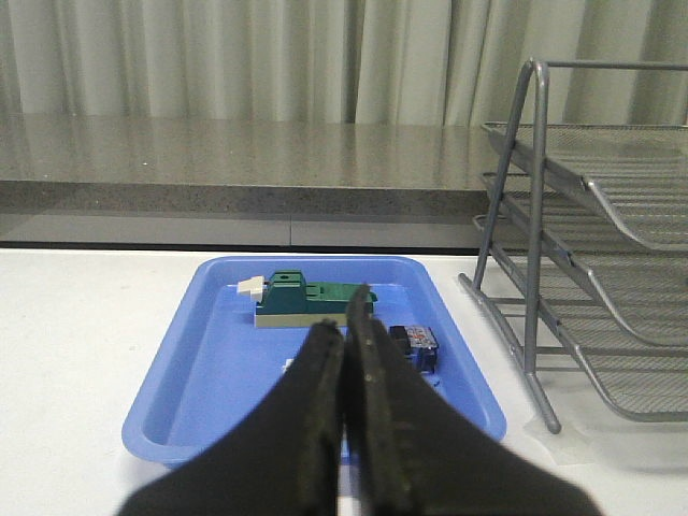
Relative to the camera, point (x=282, y=443) sits at a depth of 7.1 cm.
Point (x=162, y=20) sits 117.2 cm from the camera.
Measured in 3D, the distance from point (x=282, y=443) to point (x=162, y=20) is 127.2 cm.
